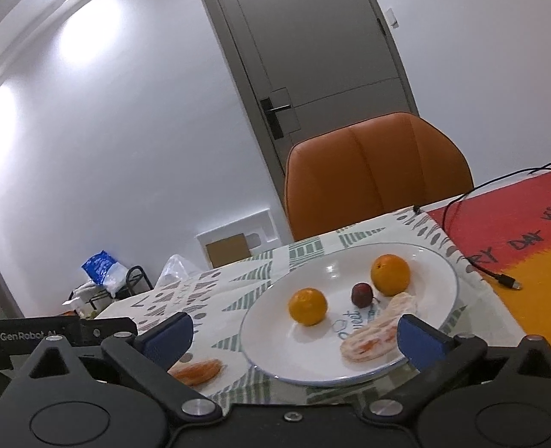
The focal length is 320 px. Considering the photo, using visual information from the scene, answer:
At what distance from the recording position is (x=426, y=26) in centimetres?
104.6

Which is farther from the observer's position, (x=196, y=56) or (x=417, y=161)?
(x=196, y=56)

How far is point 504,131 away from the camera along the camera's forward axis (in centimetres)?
84.5

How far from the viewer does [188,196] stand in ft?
5.951

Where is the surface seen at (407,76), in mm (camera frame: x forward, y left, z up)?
(1497, -702, 812)

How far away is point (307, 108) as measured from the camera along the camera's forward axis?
1.620m

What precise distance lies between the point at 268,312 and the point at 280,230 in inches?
58.54

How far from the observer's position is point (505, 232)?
0.336 metres

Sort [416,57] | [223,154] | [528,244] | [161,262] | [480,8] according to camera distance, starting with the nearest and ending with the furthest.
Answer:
1. [528,244]
2. [480,8]
3. [416,57]
4. [223,154]
5. [161,262]

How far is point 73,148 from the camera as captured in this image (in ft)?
5.789

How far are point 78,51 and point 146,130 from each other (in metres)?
0.814

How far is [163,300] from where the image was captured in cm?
54.7

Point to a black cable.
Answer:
(494, 275)

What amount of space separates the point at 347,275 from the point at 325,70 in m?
1.496

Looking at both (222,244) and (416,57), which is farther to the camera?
(222,244)

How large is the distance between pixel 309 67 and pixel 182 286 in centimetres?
140.6

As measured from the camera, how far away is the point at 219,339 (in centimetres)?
35.5

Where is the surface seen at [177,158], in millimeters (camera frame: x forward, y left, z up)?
(1753, 565, 380)
